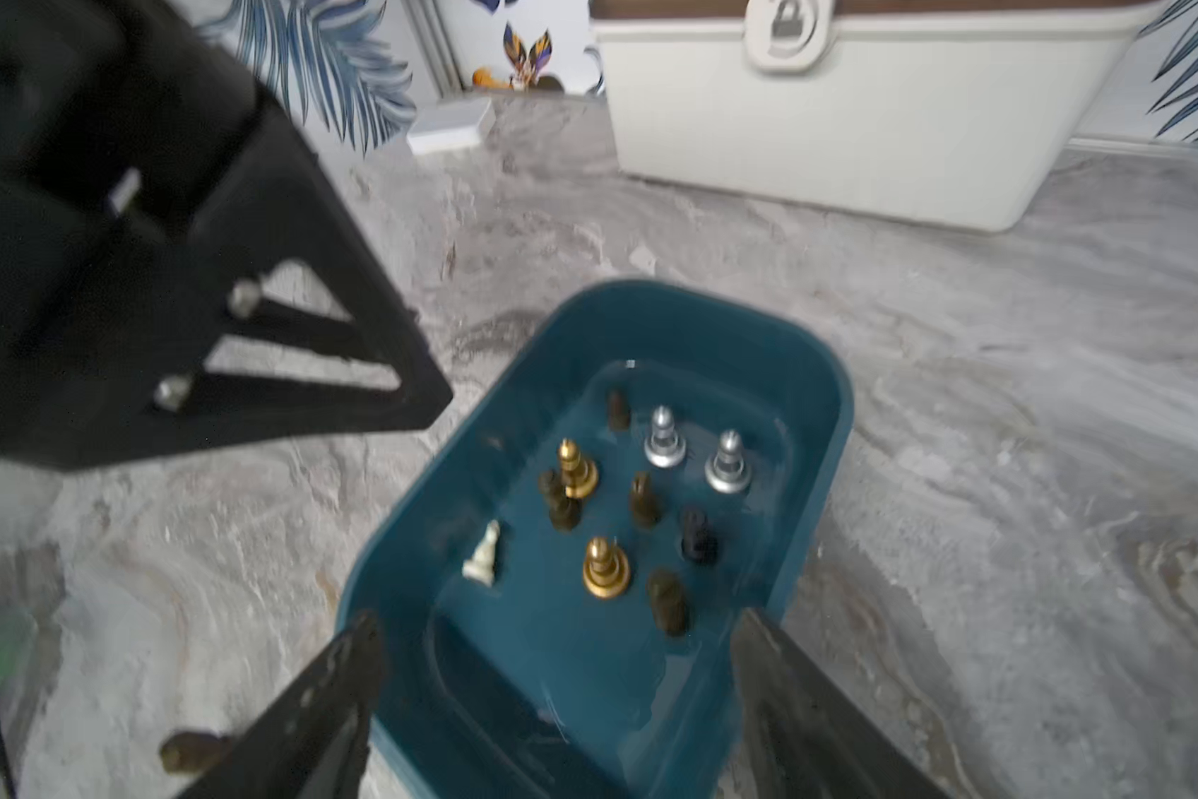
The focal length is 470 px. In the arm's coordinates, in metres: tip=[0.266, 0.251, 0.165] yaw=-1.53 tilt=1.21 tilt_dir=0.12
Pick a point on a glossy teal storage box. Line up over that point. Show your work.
Glossy teal storage box: pixel (537, 697)
Spot straight below the gripper: (634, 740)
Error right in the picture: about -0.044 m
Error up in the picture: about 0.016 m
Picture right, in the arm's axes = (cos(yaw), sin(yaw)) = (cos(-1.53), sin(-1.53)) = (0.041, -0.999)
Picture up, in the arm's axes = (-sin(yaw), cos(yaw)) = (0.999, 0.041)
Move = error right * picture right + error up * picture up = -0.044 * (0.041, -0.999) + 0.016 * (0.999, 0.041) = (0.014, 0.045) m
New position = tip + move = (0.266, 0.251) + (0.014, 0.045) = (0.280, 0.296) m
Length of the move = sqrt(0.014^2 + 0.045^2) = 0.047 m
Lined up to begin with (within 0.02 m)? 0.047 >= 0.02, so no
